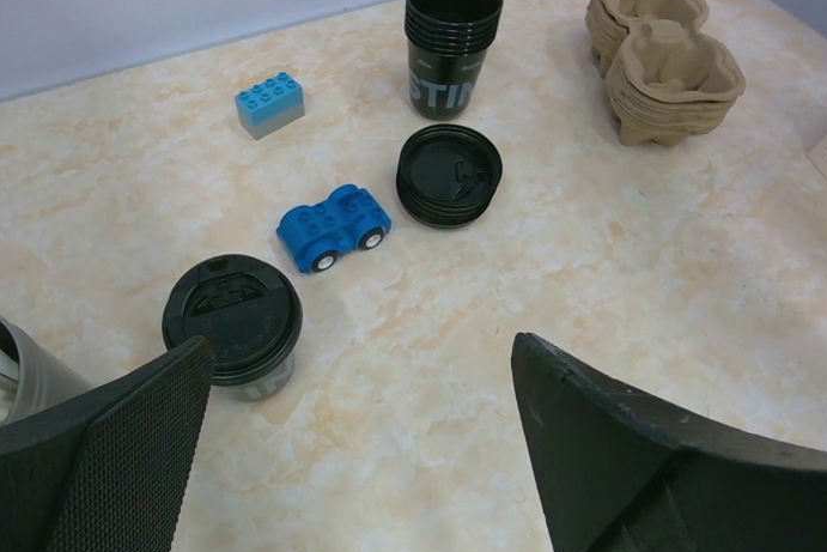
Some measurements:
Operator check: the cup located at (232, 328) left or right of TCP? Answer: With the gripper as reference, the cup located at (232, 328) sits to the left.
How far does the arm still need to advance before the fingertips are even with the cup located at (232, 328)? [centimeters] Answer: Only counting the approach direction, the cup located at (232, 328) is forward of the fingertip plane by 10.4 centimeters.
